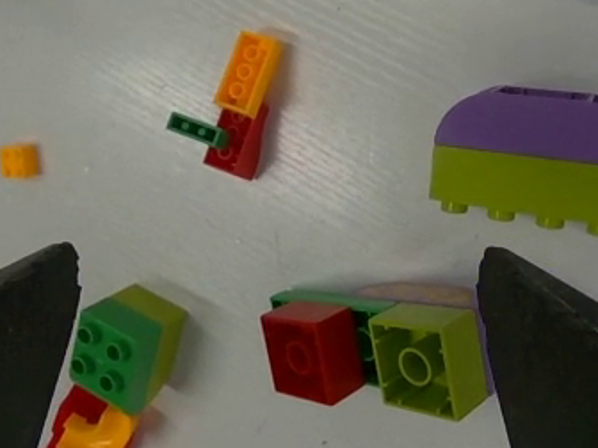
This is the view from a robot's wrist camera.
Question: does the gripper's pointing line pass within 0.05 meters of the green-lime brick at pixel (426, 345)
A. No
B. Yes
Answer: A.

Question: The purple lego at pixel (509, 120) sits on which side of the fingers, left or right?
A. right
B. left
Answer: A.

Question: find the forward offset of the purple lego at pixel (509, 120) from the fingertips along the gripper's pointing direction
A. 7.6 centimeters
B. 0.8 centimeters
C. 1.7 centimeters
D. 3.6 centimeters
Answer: A.

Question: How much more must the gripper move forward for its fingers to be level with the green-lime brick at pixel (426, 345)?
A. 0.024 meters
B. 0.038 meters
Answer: A.

